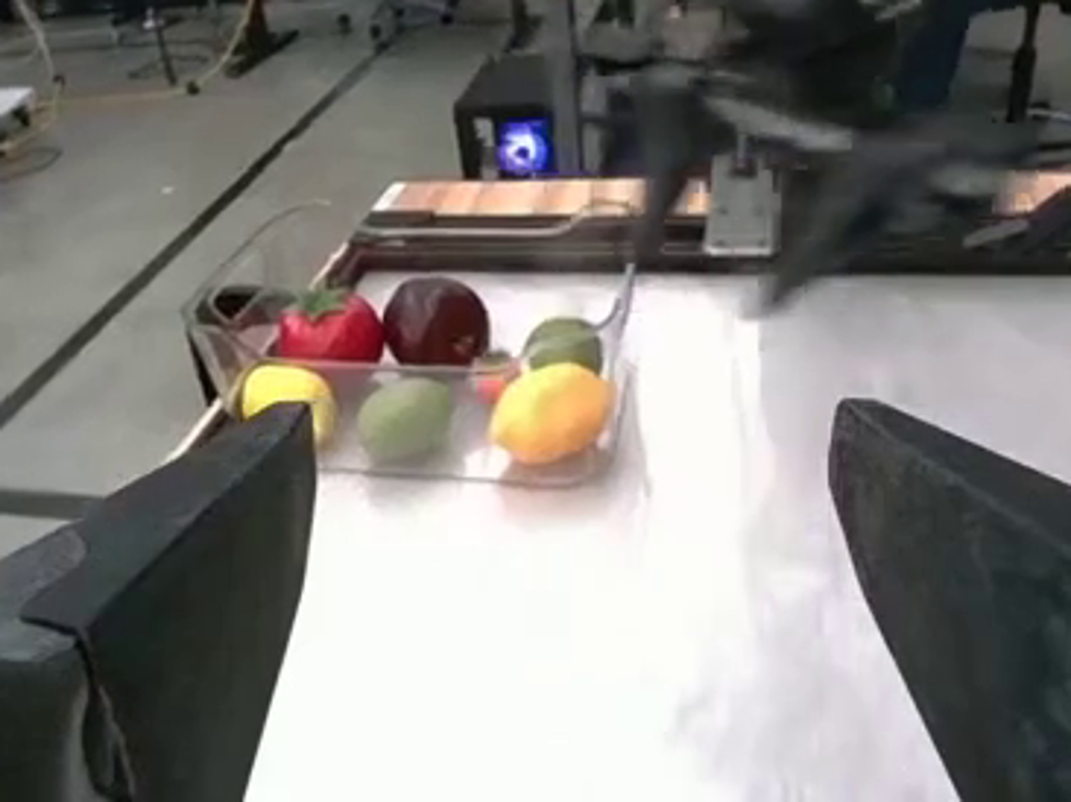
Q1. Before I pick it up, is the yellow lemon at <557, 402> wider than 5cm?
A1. Yes

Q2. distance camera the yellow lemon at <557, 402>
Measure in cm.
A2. Roughly 53.1cm

